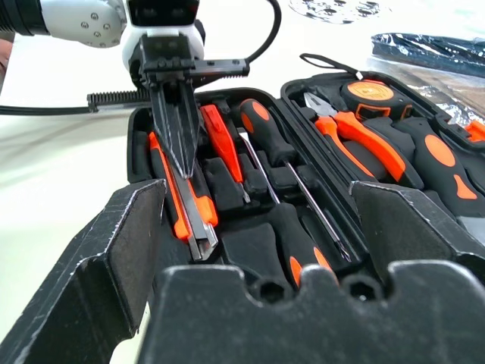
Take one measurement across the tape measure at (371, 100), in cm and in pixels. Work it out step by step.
Actual size ≈ 6.6 cm
Endpoints: (344, 100), (411, 100)
Size in pixels = 411 − 344 = 67 px
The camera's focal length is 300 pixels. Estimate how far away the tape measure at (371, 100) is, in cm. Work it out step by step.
Distance = focal length × actual size ÷ size in pixels = 300 × 6.6 ÷ 67 = 29.6 cm
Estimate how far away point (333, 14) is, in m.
0.580
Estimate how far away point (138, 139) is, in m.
0.252
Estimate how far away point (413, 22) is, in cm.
55.0
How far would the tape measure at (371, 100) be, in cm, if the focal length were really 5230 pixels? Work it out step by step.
Distance = focal length × actual size ÷ size in pixels = 5230 × 6.6 ÷ 67 = 515.2 cm
